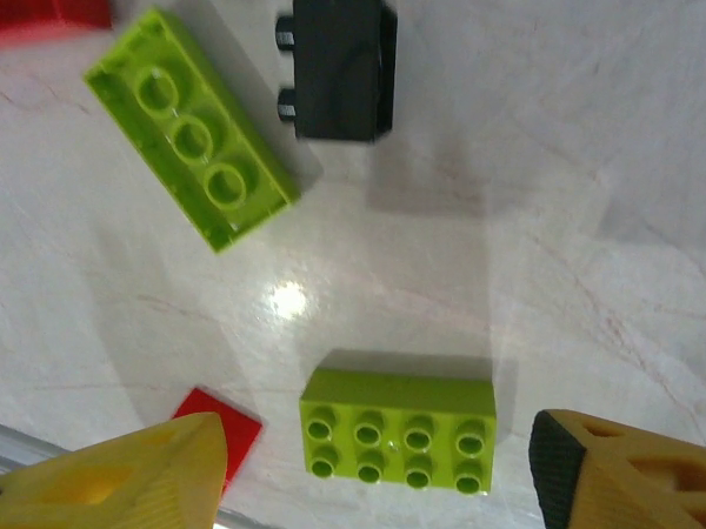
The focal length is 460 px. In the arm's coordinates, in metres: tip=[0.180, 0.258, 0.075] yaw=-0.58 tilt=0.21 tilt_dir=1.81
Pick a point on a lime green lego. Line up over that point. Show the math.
Lime green lego: pixel (155, 81)
Where the gripper would land: (407, 308)
Offset right in the picture ≈ -0.072 m
Offset up in the picture ≈ 0.071 m
Picture right, in the arm's axes = (cos(yaw), sin(yaw)) = (cos(-0.58), sin(-0.58)) = (0.836, -0.548)
Picture up, in the arm's axes = (-sin(yaw), cos(yaw)) = (0.548, 0.836)
Move = offset right × picture right + offset up × picture up = -0.072 × (0.836, -0.548) + 0.071 × (0.548, 0.836) = (-0.021, 0.099) m
New position = tip + move = (0.180, 0.258) + (-0.021, 0.099) = (0.159, 0.357) m
Distance to move = √((-0.021)² + 0.099²) = 0.101 m
Lined up already (within 0.02 m)? 0.101 ≥ 0.02, so no
